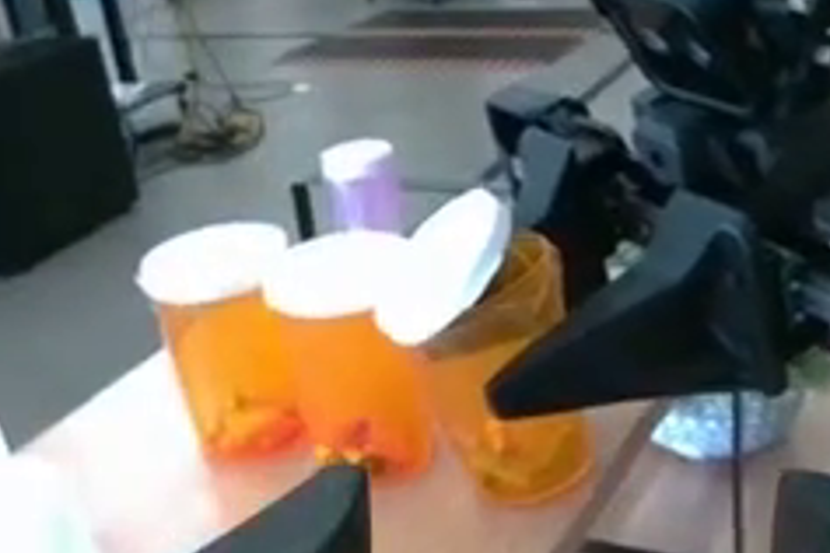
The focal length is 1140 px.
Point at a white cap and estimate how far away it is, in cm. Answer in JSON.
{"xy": [208, 264], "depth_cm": 34.4}
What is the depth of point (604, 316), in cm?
29.4
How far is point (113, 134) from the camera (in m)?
3.661
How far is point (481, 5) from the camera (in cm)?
563.5
